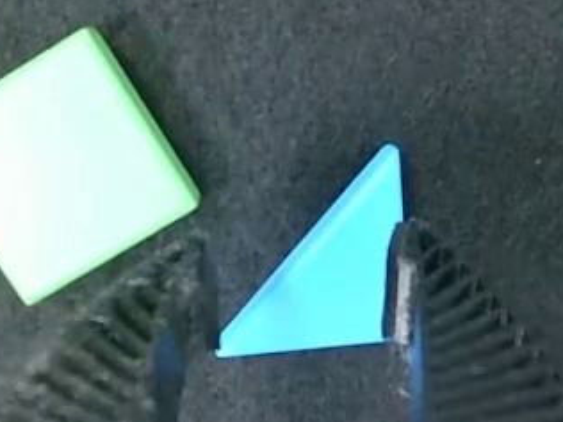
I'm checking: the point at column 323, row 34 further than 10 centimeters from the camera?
yes
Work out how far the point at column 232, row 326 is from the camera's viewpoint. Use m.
0.142 meters
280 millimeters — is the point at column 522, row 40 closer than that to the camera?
yes
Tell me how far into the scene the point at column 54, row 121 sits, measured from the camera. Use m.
0.132 meters
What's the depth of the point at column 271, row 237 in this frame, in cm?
14.8 centimeters
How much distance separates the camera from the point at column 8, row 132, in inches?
5.2 inches
